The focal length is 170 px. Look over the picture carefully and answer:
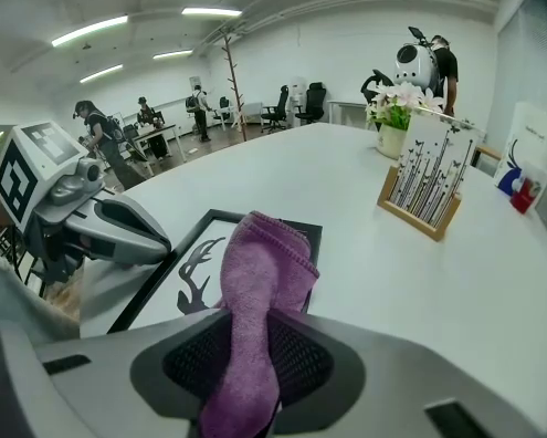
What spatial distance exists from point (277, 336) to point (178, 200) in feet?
0.920

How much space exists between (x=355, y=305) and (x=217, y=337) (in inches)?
4.49

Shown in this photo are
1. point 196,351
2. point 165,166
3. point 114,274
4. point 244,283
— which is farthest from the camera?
point 165,166

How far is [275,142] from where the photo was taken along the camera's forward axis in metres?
0.536

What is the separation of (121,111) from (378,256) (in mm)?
6869

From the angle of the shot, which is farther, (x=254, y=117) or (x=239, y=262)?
(x=254, y=117)

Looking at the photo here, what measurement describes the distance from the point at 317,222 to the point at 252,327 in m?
0.152

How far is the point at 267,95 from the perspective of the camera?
14.745ft

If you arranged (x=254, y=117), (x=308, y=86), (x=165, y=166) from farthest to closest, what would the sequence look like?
1. (x=254, y=117)
2. (x=308, y=86)
3. (x=165, y=166)

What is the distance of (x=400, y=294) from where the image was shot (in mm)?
132

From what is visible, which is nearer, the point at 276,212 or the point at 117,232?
the point at 117,232

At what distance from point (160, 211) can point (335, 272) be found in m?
0.281

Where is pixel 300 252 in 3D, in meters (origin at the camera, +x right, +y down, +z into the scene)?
(0.021, 0.026, 0.128)

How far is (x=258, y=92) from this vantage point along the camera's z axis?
4558 millimetres

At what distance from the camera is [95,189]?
12.6cm

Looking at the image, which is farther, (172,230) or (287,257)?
(172,230)

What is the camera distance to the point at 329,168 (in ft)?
1.142

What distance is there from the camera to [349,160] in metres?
0.381

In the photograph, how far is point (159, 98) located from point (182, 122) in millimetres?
1145

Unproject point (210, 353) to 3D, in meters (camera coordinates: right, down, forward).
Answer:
(-0.032, 0.072, 0.069)

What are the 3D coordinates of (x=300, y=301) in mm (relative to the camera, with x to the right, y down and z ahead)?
(21, 61, 118)

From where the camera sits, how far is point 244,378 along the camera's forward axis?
8.0 centimetres

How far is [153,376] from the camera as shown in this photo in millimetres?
30
